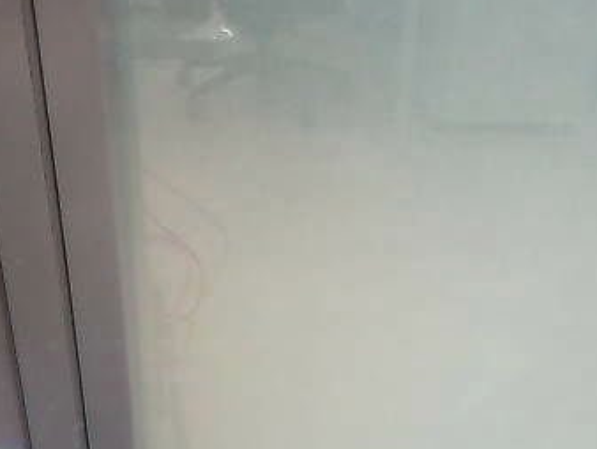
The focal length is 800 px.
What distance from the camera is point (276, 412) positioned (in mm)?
429

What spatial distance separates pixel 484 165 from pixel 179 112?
14.5 cm

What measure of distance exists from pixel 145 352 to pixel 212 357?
34 mm

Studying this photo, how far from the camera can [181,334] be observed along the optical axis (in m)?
0.404

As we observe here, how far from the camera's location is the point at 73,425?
0.386m

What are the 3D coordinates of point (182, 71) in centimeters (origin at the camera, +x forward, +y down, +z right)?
(35.0, -6.5, -5.0)

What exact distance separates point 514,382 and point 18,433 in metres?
0.260

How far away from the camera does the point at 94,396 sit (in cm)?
38.0

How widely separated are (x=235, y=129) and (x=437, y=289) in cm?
13.3

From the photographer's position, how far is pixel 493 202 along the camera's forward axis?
39.1 centimetres

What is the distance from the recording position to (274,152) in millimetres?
370

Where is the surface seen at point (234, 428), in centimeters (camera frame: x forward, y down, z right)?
(43.0, 11.0, -3.5)

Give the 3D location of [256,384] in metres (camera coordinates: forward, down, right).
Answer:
(0.420, 0.085, -0.022)

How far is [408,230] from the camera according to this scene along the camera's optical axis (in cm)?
39.3

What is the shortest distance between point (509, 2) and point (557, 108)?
56 millimetres

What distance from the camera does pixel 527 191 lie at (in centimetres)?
39.1

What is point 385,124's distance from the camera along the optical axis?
1.212 ft

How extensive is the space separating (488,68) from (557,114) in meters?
0.042
